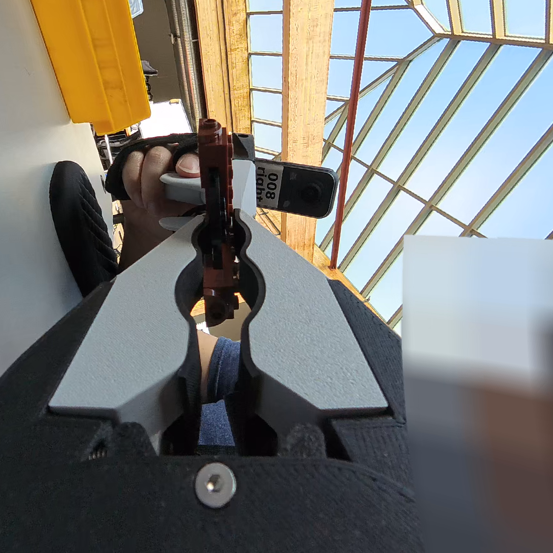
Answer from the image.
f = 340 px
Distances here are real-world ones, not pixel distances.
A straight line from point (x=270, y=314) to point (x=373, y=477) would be 3.9 centimeters long.
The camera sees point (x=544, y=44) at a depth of 465.3 centimeters.
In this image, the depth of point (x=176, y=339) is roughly 7.7 centimeters.
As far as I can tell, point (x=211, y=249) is 12.4 centimeters from the camera.
